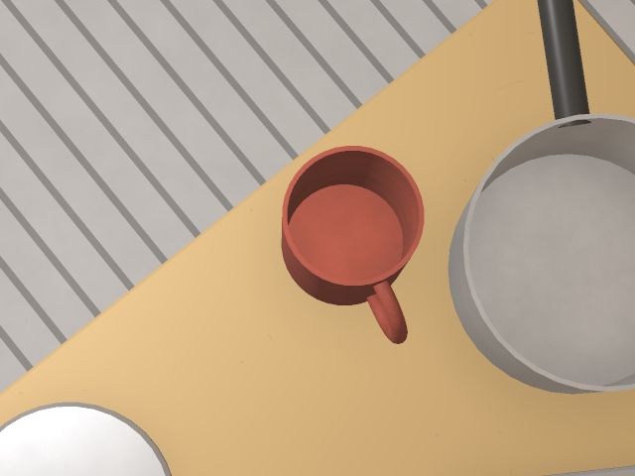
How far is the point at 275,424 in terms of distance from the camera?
0.904m

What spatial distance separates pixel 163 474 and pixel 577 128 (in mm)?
343

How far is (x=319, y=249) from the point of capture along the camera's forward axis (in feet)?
3.013

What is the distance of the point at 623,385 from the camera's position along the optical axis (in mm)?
836

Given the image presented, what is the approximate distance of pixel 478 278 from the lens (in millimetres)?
919

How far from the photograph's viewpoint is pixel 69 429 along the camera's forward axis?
0.885 metres

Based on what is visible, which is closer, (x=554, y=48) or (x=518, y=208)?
(x=554, y=48)

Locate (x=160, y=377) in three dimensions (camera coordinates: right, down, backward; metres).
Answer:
(-0.103, 0.092, -0.906)

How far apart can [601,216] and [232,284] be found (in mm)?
252

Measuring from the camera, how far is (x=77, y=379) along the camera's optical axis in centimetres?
90.4

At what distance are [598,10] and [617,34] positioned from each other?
3.5cm

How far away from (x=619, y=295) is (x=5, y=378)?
817 mm

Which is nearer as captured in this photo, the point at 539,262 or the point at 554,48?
the point at 554,48

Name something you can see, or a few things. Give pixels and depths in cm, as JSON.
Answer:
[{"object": "mug", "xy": [352, 230], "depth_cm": 92.1}]

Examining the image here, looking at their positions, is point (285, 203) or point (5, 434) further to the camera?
point (5, 434)

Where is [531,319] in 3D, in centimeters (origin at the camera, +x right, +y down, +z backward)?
(14.2, 5.4, -91.5)

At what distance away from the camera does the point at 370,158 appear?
32.89 inches

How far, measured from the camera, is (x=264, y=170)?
1562mm
